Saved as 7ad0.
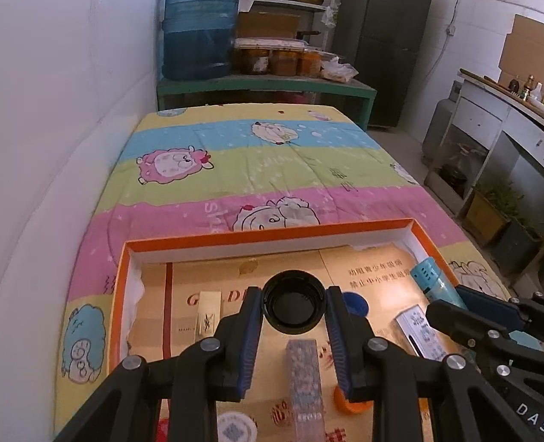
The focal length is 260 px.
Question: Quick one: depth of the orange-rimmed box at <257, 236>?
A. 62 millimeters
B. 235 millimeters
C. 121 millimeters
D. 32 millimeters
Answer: B

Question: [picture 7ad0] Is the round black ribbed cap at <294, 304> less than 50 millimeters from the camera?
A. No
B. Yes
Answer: A

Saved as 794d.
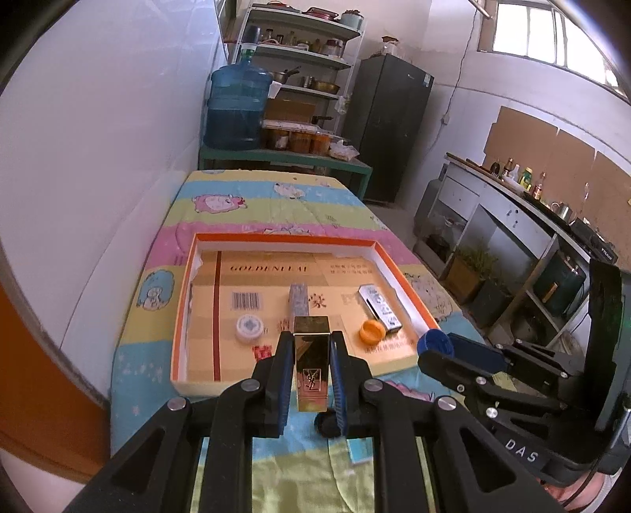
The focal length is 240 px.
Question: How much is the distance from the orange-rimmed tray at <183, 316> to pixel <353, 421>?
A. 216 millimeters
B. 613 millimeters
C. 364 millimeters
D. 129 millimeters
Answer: A

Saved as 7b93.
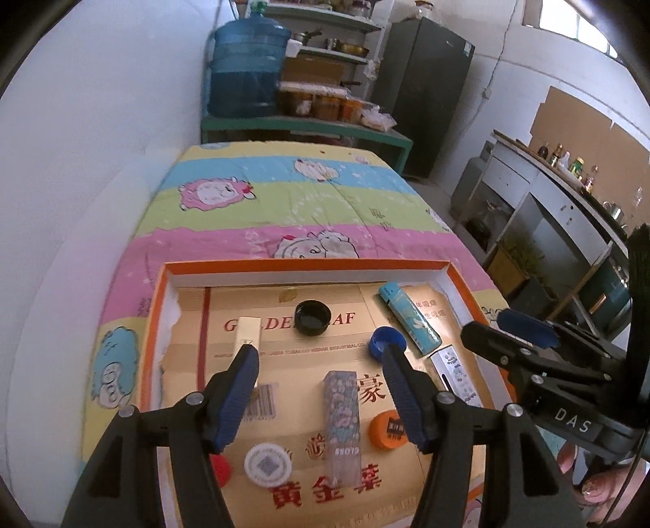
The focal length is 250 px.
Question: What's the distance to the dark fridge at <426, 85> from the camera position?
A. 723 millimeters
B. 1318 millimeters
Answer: B

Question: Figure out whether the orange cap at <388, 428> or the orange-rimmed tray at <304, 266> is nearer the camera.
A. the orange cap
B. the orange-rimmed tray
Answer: A

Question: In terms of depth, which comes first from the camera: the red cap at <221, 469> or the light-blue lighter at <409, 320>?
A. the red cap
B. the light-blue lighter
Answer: A

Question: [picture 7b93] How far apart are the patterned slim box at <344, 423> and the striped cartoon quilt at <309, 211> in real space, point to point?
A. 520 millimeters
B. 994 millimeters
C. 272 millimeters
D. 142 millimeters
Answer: C

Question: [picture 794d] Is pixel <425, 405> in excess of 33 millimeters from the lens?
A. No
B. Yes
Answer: B

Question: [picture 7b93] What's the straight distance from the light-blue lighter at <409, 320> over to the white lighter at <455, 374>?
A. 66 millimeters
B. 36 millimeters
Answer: A

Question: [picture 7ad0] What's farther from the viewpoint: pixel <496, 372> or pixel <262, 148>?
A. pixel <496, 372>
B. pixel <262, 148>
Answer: B

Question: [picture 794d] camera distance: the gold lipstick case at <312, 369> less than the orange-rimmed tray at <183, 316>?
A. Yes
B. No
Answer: A

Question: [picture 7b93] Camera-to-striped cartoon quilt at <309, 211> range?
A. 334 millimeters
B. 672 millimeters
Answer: A

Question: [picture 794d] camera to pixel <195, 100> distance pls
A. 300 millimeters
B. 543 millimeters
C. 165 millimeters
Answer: B

